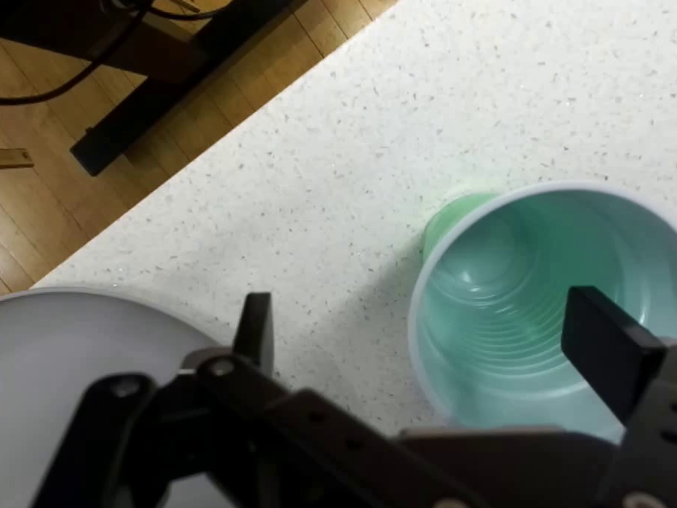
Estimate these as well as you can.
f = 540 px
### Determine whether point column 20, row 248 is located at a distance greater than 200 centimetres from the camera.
no

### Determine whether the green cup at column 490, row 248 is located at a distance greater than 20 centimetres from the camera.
yes

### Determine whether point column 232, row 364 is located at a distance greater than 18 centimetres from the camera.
no

